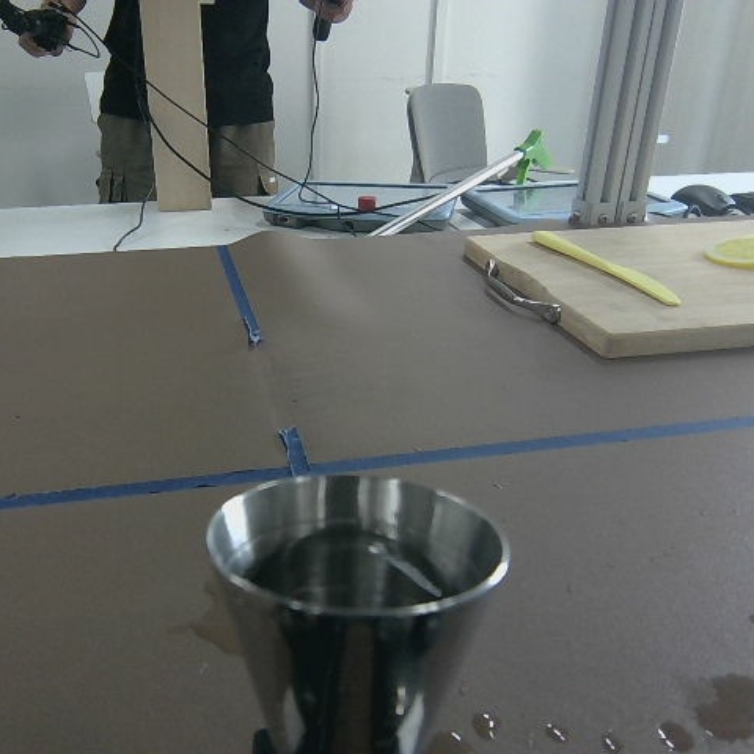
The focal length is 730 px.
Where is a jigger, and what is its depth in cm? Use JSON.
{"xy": [357, 580], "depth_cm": 19.2}
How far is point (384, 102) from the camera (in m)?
2.532
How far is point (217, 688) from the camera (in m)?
0.241
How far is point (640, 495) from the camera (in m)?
0.333
